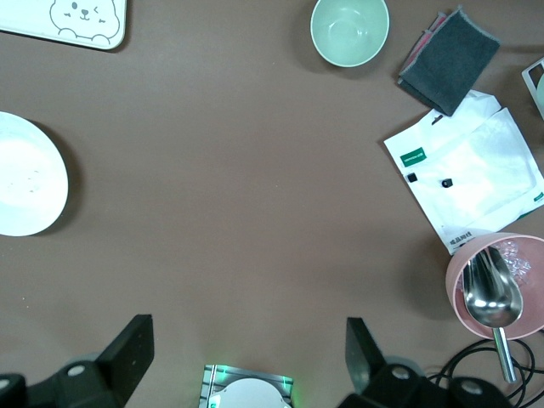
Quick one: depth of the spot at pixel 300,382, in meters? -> roughly 0.719 meters
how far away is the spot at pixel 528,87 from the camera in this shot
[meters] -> roughly 0.563 meters
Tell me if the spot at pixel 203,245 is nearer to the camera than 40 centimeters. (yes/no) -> no
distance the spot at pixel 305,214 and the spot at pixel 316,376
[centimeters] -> roughly 37.0 centimeters
